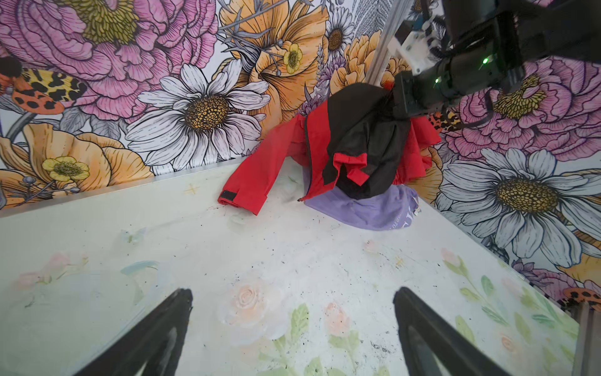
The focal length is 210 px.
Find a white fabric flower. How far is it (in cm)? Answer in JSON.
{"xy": [199, 127], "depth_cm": 51.8}
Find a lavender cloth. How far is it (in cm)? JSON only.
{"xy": [382, 212], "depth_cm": 53.9}
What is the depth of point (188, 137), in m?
0.52
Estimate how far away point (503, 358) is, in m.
0.36
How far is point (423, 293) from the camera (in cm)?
41.7
